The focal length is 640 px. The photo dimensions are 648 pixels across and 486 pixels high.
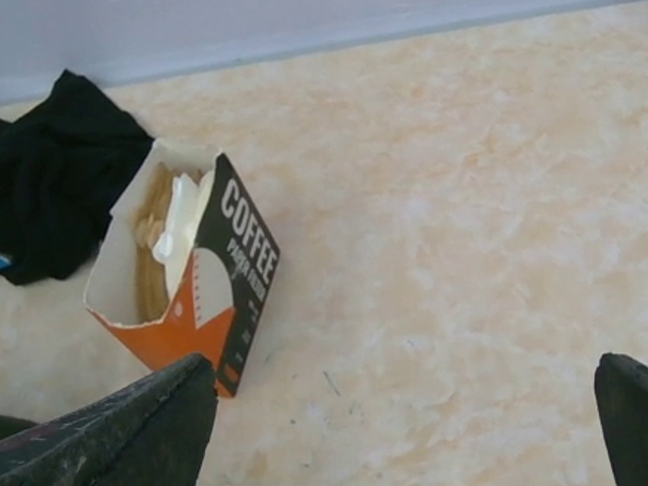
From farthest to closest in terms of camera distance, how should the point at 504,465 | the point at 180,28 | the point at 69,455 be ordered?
the point at 180,28 > the point at 504,465 > the point at 69,455

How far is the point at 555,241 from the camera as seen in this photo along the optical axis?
500 millimetres

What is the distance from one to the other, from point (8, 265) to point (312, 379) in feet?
0.956

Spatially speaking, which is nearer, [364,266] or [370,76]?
[364,266]

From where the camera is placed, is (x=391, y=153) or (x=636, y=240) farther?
(x=391, y=153)

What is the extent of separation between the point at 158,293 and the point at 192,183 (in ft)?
0.255

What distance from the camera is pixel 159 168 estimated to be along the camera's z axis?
468 mm

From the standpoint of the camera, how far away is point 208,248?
436mm

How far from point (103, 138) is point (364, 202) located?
248mm

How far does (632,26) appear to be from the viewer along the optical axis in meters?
0.613

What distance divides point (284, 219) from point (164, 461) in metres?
0.462

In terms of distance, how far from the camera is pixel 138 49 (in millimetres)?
739

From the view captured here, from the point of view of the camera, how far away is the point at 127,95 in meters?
0.724

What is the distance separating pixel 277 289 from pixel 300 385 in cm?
9.0

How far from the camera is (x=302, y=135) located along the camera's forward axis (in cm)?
63.2

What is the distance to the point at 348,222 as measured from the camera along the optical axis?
560mm

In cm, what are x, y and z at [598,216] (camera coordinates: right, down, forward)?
(22.5, -2.3, 50.3)

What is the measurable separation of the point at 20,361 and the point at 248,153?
26.4 cm

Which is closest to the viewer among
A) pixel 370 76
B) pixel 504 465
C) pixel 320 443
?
pixel 504 465

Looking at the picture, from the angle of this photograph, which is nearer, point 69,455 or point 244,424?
point 69,455

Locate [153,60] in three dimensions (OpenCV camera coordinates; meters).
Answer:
(-0.180, -0.197, 0.744)

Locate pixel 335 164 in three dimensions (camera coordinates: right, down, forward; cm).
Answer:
(1.3, -7.2, 60.2)

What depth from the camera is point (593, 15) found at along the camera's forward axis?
24.89 inches
